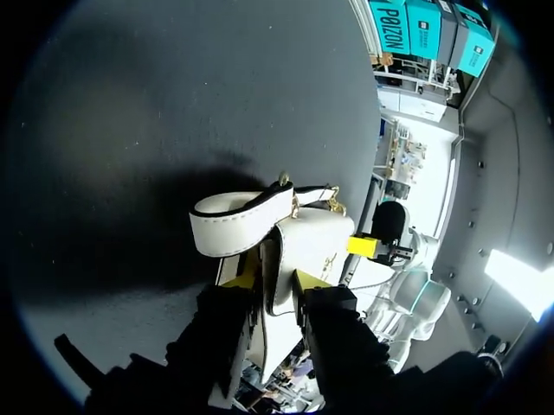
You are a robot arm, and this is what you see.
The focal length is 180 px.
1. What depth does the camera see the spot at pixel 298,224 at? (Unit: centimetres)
12.2 centimetres.
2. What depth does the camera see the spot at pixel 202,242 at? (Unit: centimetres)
7.0 centimetres.
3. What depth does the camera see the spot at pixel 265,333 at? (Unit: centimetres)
10.0 centimetres.
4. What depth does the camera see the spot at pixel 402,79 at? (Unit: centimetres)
218.1 centimetres.
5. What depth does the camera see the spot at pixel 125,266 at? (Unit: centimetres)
6.1 centimetres.
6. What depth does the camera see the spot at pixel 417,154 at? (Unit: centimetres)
360.5 centimetres.
